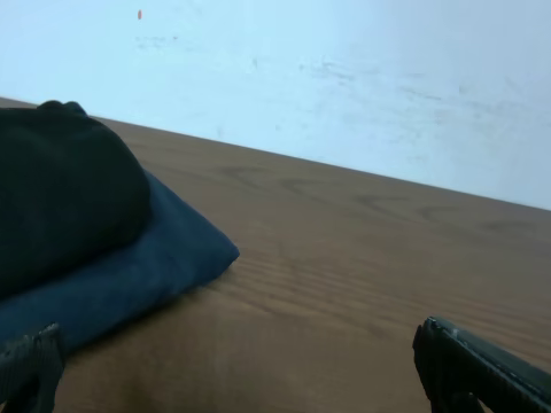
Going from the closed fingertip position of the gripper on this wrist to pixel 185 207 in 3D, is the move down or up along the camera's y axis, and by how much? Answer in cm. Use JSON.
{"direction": "up", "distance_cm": 3.3}

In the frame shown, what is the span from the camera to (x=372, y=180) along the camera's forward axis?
615 millimetres

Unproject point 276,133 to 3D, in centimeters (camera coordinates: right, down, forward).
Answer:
(0.0, -11.8, 60.6)

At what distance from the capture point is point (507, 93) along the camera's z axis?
574 mm

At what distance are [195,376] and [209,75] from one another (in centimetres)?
44.2

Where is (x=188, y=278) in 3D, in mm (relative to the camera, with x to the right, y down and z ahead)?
(-64, 53, 270)

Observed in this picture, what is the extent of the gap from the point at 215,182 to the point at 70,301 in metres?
0.300

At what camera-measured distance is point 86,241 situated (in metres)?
0.212

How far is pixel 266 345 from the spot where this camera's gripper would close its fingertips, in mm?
214

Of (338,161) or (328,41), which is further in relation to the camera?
(338,161)

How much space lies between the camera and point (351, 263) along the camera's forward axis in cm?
41.3

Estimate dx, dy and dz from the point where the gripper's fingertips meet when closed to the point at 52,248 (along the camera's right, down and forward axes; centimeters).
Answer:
(-11.3, -1.1, 9.9)

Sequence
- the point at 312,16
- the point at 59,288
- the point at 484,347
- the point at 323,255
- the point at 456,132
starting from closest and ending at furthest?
the point at 484,347 → the point at 59,288 → the point at 323,255 → the point at 312,16 → the point at 456,132

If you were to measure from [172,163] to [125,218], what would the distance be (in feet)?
0.941

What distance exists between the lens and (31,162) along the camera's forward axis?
20.0 centimetres

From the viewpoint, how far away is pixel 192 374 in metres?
0.258

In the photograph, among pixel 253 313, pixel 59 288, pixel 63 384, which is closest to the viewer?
pixel 59 288

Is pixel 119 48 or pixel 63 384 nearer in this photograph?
pixel 63 384

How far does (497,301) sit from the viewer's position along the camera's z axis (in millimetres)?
418

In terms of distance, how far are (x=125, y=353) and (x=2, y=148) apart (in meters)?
0.159

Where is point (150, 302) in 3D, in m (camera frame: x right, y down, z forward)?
(-0.086, 0.066, 0.251)

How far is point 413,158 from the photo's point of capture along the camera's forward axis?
0.627 metres

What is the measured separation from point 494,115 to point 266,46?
358 mm

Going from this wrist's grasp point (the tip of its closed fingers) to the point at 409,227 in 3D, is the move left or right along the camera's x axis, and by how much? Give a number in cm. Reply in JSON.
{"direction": "right", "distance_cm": 18.5}

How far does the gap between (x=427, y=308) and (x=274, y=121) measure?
353 mm

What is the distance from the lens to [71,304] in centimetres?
20.8

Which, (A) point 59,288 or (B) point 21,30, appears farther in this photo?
(B) point 21,30
